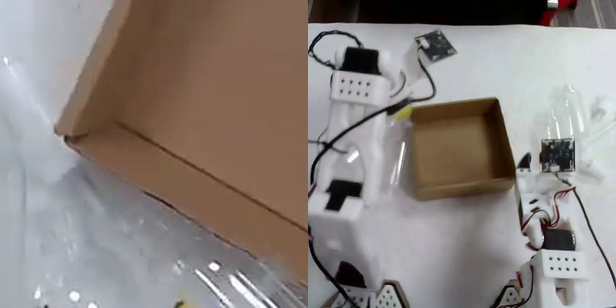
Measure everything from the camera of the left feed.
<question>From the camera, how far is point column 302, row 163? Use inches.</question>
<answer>8.9 inches</answer>
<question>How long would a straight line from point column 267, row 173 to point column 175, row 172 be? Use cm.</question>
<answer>3.1 centimetres</answer>
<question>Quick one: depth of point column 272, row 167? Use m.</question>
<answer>0.228 metres</answer>
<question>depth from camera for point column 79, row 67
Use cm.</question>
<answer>23.4 centimetres</answer>
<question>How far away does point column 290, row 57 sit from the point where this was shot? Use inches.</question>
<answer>8.9 inches</answer>
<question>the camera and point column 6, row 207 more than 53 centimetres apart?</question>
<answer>no</answer>
